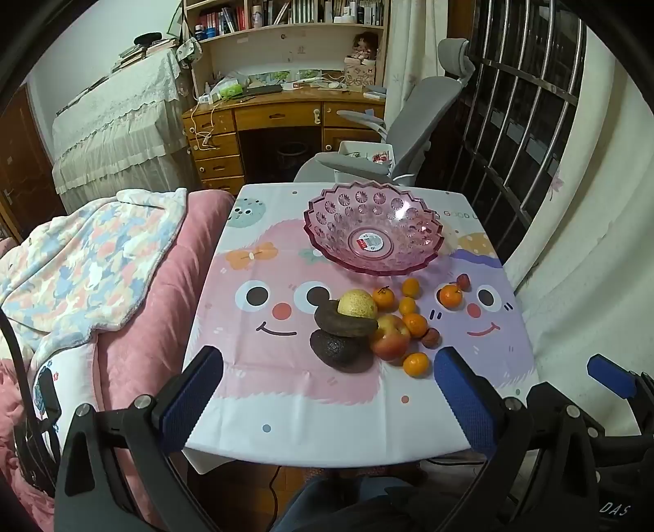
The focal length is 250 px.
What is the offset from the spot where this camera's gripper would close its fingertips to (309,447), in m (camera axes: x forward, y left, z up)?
(0.170, 0.023, -0.207)

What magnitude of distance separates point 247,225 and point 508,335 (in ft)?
2.038

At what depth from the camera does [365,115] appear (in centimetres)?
104.8

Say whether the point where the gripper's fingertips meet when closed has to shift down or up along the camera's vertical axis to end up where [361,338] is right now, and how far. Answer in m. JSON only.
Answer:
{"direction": "down", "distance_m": 0.053}

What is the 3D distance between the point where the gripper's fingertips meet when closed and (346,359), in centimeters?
22.6

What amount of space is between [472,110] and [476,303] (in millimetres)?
810

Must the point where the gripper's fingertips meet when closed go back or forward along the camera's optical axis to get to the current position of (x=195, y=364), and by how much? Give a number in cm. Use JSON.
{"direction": "back", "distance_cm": 4.1}

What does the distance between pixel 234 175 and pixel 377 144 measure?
91.8 centimetres

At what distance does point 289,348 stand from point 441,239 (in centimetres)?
33.9

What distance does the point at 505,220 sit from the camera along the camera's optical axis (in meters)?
0.633

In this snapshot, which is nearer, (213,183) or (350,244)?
(350,244)

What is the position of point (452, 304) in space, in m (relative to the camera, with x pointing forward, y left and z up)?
(0.416, -0.231, -0.049)

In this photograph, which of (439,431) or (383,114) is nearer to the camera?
(439,431)

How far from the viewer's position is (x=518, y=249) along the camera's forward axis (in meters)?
0.432

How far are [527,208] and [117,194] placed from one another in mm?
1623

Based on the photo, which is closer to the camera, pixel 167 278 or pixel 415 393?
pixel 415 393

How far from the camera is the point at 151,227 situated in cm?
74.0

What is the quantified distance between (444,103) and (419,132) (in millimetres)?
142

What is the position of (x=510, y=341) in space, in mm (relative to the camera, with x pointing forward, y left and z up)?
(386, -363, -126)

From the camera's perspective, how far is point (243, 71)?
4.178 feet

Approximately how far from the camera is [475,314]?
0.425 metres

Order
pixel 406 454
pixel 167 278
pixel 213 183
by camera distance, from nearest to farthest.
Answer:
1. pixel 406 454
2. pixel 167 278
3. pixel 213 183

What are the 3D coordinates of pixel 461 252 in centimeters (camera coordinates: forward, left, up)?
(52.1, -31.2, 5.8)

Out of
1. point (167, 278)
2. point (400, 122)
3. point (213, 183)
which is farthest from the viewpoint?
point (213, 183)

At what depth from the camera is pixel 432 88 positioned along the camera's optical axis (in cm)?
67.2

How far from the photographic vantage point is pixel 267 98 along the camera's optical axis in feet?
3.609

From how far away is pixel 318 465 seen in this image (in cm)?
28.5
